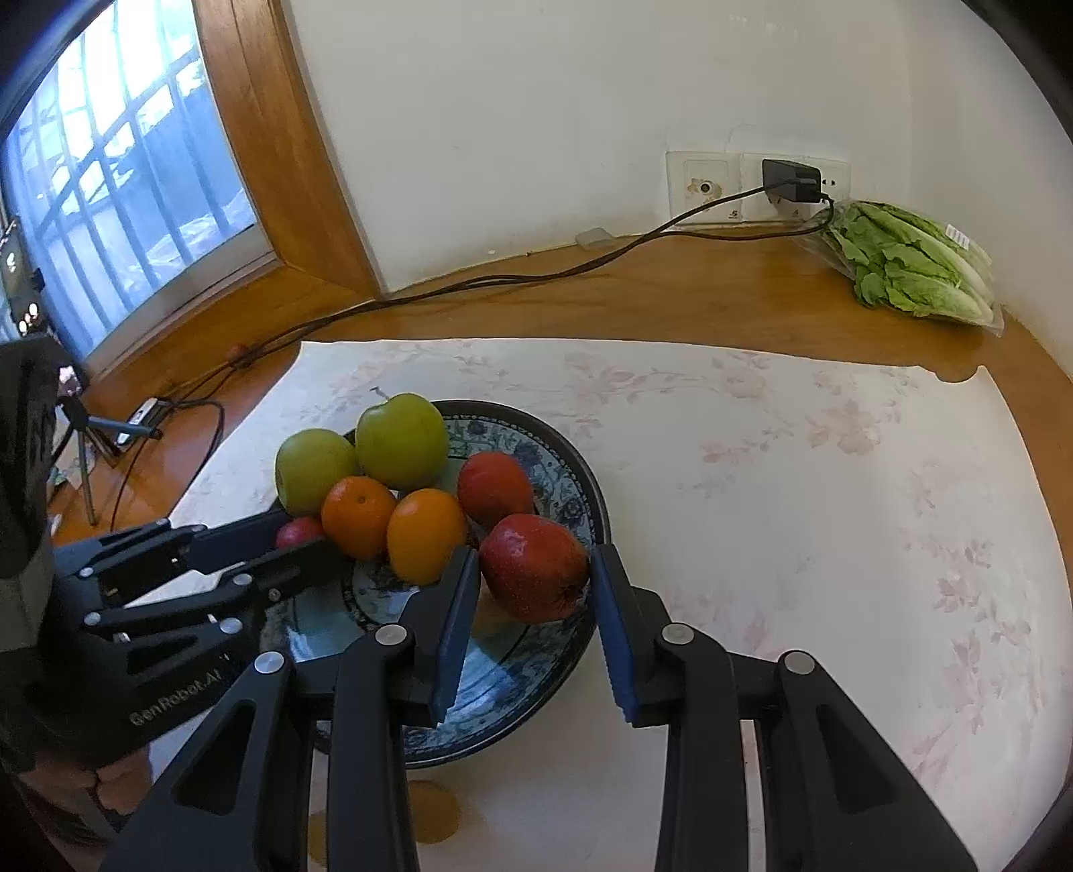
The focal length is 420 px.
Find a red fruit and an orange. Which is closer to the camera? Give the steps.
Red fruit: pixel (534, 564), depth: about 11.1 cm
Orange: pixel (426, 528), depth: about 14.6 cm
Depths: 11.1 < 14.6
Closer: red fruit
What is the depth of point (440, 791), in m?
0.097
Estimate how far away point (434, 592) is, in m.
0.093
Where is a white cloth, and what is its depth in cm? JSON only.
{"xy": [858, 516], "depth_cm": 14.1}
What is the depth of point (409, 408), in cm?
16.8
